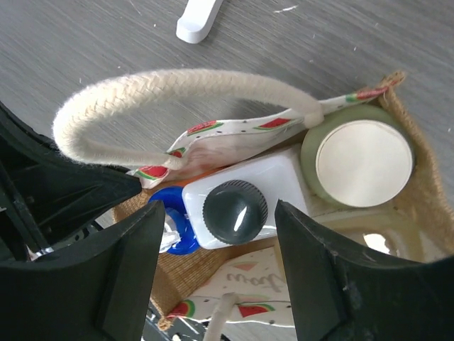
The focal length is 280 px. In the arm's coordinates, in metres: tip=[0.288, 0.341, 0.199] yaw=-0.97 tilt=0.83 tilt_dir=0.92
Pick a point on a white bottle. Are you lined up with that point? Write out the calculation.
White bottle: pixel (273, 177)
Spot straight below the gripper: (221, 205)
Error right in the picture ≈ 0.025 m
Error up in the picture ≈ 0.014 m
Picture right, in the arm's axes = (cos(yaw), sin(yaw)) = (cos(-0.97), sin(-0.97)) = (0.565, -0.825)
Picture up, in the arm's axes = (-sin(yaw), cos(yaw)) = (0.825, 0.565)
Move = error right × picture right + error up × picture up = 0.025 × (0.565, -0.825) + 0.014 × (0.825, 0.565) = (0.026, -0.013) m
Goal = tip + move = (0.288, 0.341) + (0.026, -0.013) = (0.314, 0.328) m
Length of the move = √(0.026² + (-0.013)²) = 0.029 m
Lined up (within 0.02 m)? 0.029 ≥ 0.02, so no
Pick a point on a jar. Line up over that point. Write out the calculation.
Jar: pixel (364, 160)
Spot straight below the gripper: (221, 205)
Error right in the picture ≈ 0.073 m
Error up in the picture ≈ 0.025 m
Picture right, in the arm's axes = (cos(yaw), sin(yaw)) = (cos(-0.97), sin(-0.97)) = (0.565, -0.825)
Picture up, in the arm's axes = (-sin(yaw), cos(yaw)) = (0.825, 0.565)
Move = error right × picture right + error up × picture up = 0.073 × (0.565, -0.825) + 0.025 × (0.825, 0.565) = (0.062, -0.046) m
Goal = tip + move = (0.288, 0.341) + (0.062, -0.046) = (0.350, 0.295) m
Length of the move = √(0.062² + (-0.046)²) = 0.077 m
Lined up already (within 0.02 m)? 0.077 ≥ 0.02, so no
